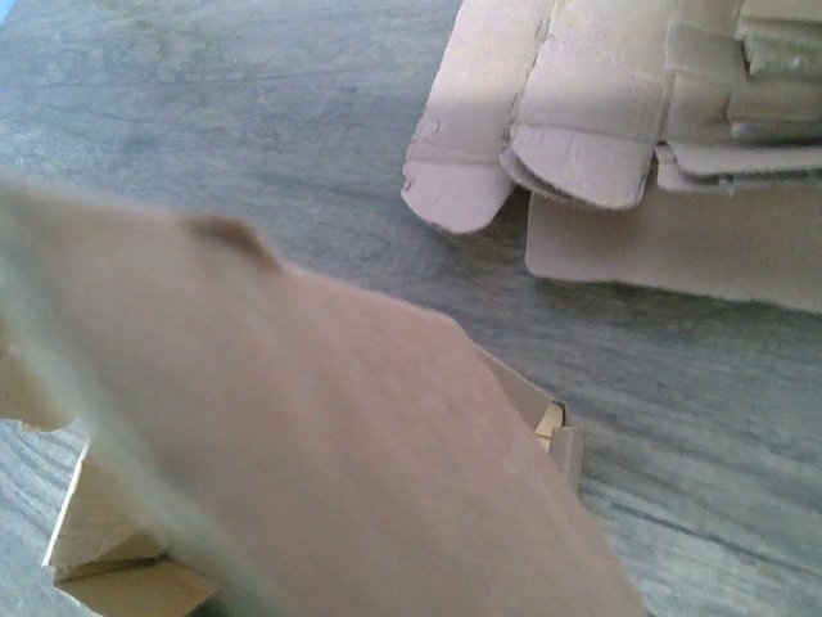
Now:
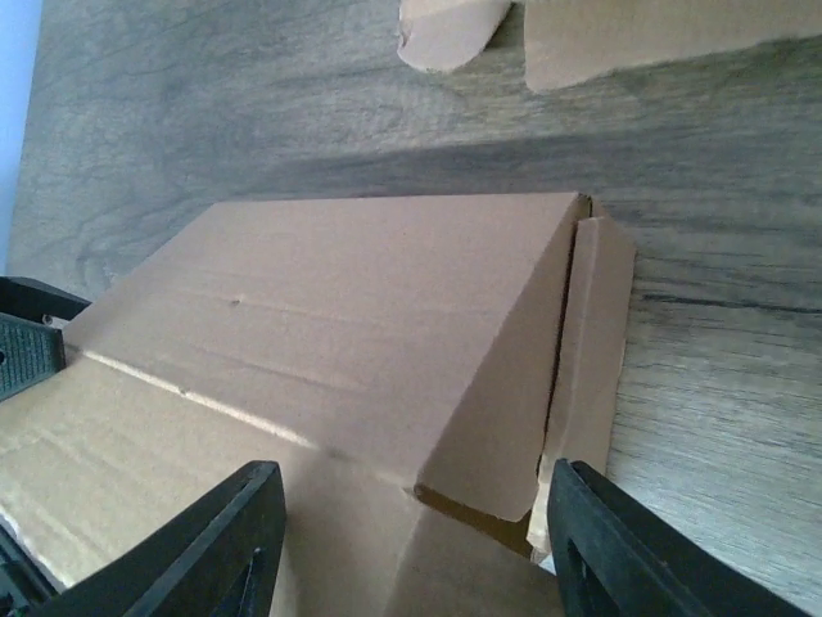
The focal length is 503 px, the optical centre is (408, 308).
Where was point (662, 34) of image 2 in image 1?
[661, 261]
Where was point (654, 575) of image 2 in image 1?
on the gripper
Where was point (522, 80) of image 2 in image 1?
[518, 255]
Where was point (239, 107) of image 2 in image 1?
[211, 185]
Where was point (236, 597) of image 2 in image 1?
on the gripper
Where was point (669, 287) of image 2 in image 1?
[638, 501]
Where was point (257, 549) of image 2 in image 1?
on the gripper
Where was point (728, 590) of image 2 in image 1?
on the gripper
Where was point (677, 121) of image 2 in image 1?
[661, 338]
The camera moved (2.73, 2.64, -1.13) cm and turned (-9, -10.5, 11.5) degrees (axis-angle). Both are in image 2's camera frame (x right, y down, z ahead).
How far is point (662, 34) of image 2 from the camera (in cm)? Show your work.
Match in image 1: (661, 261)
Lens distortion: small
Without the rotation = (661, 261) rotated by (9, 10.5, -11.5) degrees = (776, 100)
Shift in x = 776 − 662 = 114 px
Pixels from centre = 776 − 408 = 368 px
Depth = (focal length × move right − pixels from centre × move ahead) / shift = (503 × 2.73 − 368 × (-1.13)) / 114 = (1373.19 − (-415.84)) / 114 = 1789.03 / 114 = 15.7 cm
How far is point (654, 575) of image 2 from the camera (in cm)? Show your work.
Match in image 1: it moves with the camera, so can't triangulate
Depth by eye ≈ 5.6 cm
